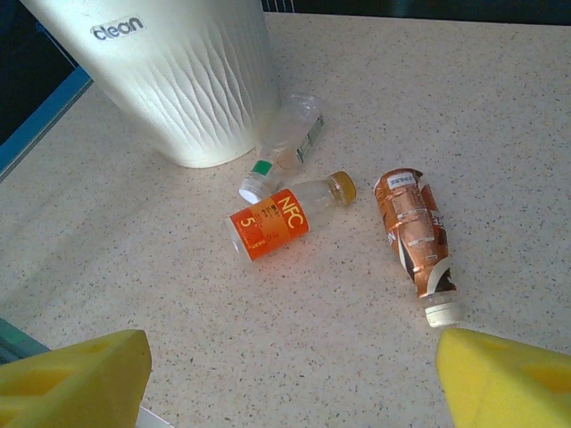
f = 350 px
**If I put my fingers on the left side of the orange-labelled bottle at column 270, row 224, from the camera's view, are they between the orange-labelled bottle at column 270, row 224 and the copper-labelled bottle at column 414, row 234?**
no

**If a tool sweeps the orange-labelled bottle at column 270, row 224 leftward in the camera image, does the orange-labelled bottle at column 270, row 224 get closer to the copper-labelled bottle at column 414, row 234?**
no

